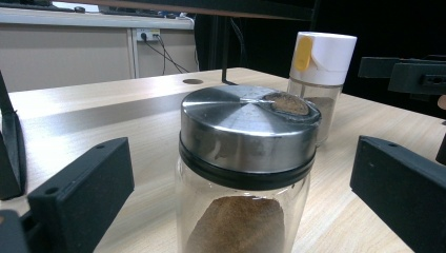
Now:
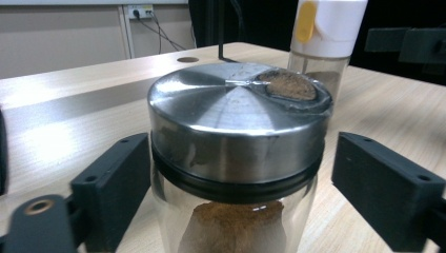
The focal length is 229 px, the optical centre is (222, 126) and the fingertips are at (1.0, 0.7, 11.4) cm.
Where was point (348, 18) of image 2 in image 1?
[340, 52]
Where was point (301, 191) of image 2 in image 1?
[297, 182]
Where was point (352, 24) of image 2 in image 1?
[344, 58]
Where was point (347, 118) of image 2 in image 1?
[341, 141]
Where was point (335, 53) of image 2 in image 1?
[329, 81]
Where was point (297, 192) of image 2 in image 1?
[294, 182]
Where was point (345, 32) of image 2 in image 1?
[338, 64]
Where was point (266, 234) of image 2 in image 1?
[270, 219]
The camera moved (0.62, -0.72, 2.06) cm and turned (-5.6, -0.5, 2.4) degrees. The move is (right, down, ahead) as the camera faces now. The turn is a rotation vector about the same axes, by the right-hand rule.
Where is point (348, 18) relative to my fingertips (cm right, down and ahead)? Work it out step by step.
In image 1: (340, 52)
Lens distortion: small
With the camera's turn undone = (340, 52) rotated by (5.6, 0.5, -2.4) degrees = (343, 21)
Parallax in x = 343 − 348 = -5 px, too small to triangulate
Depth by eye ≈ 22.7 cm
Right of the camera = (x − centre x) × depth ÷ focal length = (348 − 222) × 22.7 ÷ 229 = 12.5 cm
Down from the camera = (y − centre y) × depth ÷ focal length = (18 − 126) × 22.7 ÷ 229 = -10.7 cm
Offset = (right, down, depth) − fingertips = (12.5, -10.7, 22.7) − (1.0, 0.7, 11.4) = (11.5, -11.4, 11.3) cm
If I closed now, would that point be between the fingertips? no
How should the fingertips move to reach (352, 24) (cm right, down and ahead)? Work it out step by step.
In image 1: (344, 58)
Lens distortion: small
With the camera's turn undone = (344, 58) rotated by (5.6, 0.5, -2.4) degrees = (347, 27)
Parallax in x = 347 − 352 = -5 px, too small to triangulate
Depth by eye ≈ 23.2 cm
Right of the camera ≈ 13.4 cm
Down from the camera ≈ -10.4 cm
Offset = (right, down, depth) − fingertips = (13.4, -10.4, 23.2) − (1.0, 0.7, 11.4) = (12.4, -11.1, 11.8) cm
If I closed now, would that point be between the fingertips? no
